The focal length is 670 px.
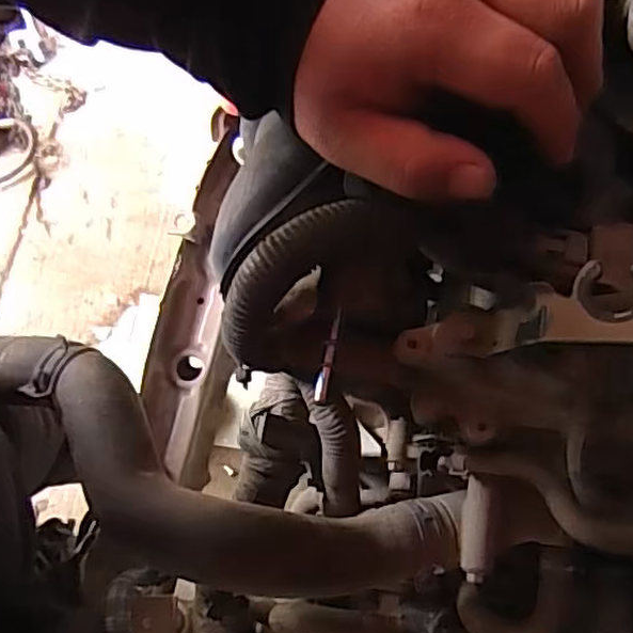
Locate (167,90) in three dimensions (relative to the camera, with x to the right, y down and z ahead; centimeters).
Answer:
(-32.7, -50.4, 159.4)

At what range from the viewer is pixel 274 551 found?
13.37 inches

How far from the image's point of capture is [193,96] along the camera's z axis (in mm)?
1556

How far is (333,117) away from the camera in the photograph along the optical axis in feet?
0.908

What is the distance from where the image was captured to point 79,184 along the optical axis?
1625 millimetres

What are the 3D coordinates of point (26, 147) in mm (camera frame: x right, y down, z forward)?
(-652, -379, 1645)

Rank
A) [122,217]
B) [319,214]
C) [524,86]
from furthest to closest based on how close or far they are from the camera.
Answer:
[122,217], [319,214], [524,86]

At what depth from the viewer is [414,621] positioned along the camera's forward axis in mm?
422

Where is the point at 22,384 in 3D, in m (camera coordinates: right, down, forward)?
(-0.160, 0.039, 0.389)

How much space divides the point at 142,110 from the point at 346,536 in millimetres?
1454

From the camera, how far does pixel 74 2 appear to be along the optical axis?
305mm

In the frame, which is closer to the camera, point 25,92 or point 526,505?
point 526,505

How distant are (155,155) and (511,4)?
1.461 metres

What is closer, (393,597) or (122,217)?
(393,597)

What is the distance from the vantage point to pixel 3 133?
1.643 m

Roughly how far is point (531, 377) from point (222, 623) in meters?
0.300

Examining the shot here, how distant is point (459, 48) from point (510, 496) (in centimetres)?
25.2

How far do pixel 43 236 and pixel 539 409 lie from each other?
145.9 cm

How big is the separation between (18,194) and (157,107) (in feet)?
1.193

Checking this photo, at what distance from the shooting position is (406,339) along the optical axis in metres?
0.330

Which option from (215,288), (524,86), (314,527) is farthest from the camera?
(215,288)

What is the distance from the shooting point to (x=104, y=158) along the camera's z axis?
5.395 ft
